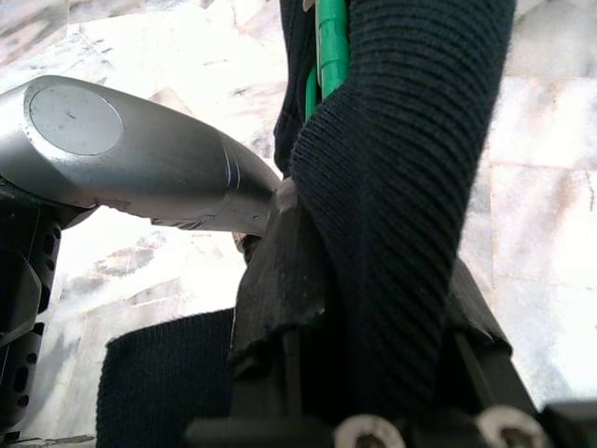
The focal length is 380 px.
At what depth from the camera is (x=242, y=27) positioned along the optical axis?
118.0 centimetres

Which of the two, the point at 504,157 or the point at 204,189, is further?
the point at 504,157

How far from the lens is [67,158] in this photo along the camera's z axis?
8.54 inches

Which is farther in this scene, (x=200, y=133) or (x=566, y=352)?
(x=566, y=352)

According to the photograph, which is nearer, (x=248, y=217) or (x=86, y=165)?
(x=86, y=165)

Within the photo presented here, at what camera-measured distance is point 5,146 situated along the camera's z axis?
0.690 ft

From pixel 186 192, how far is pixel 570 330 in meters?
0.744

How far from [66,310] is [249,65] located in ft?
2.713

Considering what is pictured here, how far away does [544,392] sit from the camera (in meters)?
0.646

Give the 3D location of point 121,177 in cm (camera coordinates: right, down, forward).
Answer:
(-11.2, -2.7, 23.8)

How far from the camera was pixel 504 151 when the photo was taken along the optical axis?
0.852 metres

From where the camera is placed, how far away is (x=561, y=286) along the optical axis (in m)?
0.717

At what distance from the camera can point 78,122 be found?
0.735 feet

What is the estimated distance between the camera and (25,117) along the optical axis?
0.211 metres

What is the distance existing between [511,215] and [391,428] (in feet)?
2.801

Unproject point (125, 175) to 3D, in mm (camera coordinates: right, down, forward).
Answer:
(-110, -28, 240)

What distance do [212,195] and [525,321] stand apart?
675 mm
